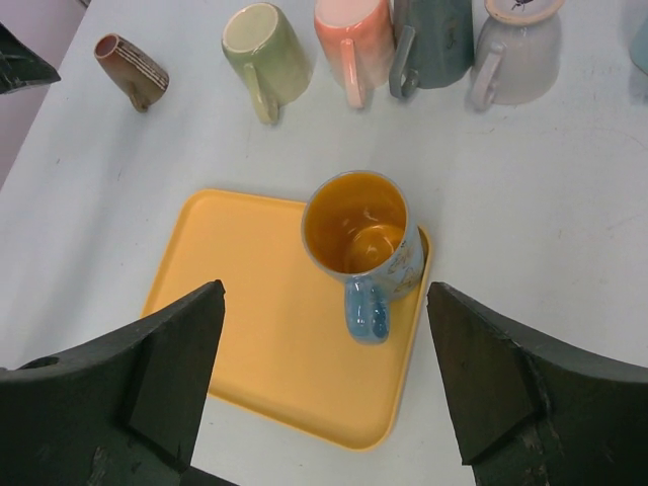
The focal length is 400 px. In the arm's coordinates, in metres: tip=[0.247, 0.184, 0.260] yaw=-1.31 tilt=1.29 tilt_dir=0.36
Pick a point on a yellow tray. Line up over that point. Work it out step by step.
Yellow tray: at (291, 365)
Where the gripper would land: (419, 358)
Offset right in the image ≈ -0.127 m
Offset up in the image ≈ -0.001 m
Image right, in the arm's axes = (cos(yaw), sin(yaw)) = (cos(-1.31), sin(-1.31)) = (0.258, -0.966)
Image up, in the arm's axes = (-sin(yaw), cos(yaw)) = (0.966, 0.258)
Move = offset right × image right + offset up × image up = -0.127 × (0.258, -0.966) + (-0.001) × (0.966, 0.258) = (-0.034, 0.122) m
Target = tip + move = (0.247, 0.184) + (-0.034, 0.122) = (0.213, 0.306) m
Distance to move = √((-0.034)² + 0.122²) = 0.127 m
Already lined up (within 0.02 m)? 0.127 ≥ 0.02, so no
